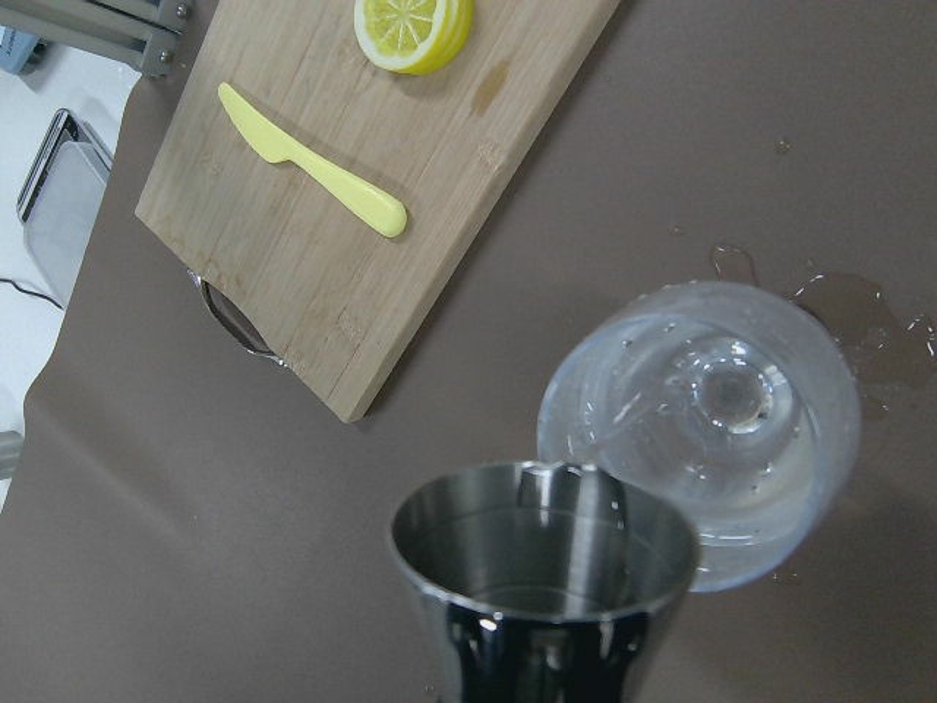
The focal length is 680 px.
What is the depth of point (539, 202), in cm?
36.7
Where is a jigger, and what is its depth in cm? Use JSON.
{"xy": [542, 571], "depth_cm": 17.8}
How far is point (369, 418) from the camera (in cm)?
43.6
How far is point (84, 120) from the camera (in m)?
0.704
